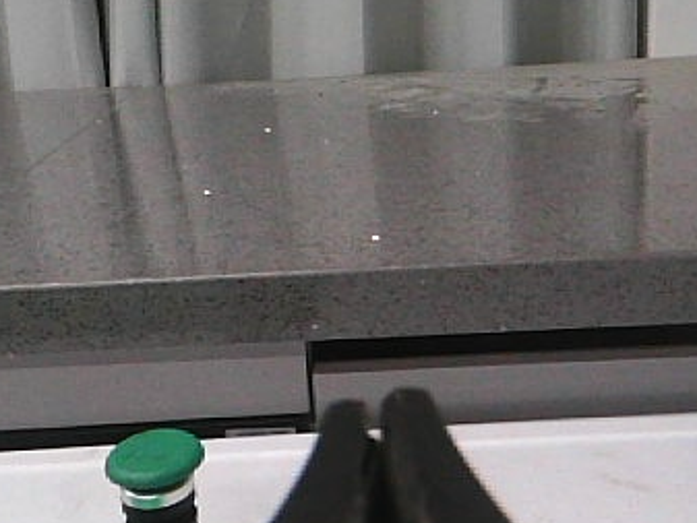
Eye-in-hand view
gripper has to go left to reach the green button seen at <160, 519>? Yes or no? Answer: Yes.
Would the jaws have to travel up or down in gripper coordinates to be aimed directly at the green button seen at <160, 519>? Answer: It's down.
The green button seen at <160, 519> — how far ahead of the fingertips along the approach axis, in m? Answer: Looks like 0.230 m.
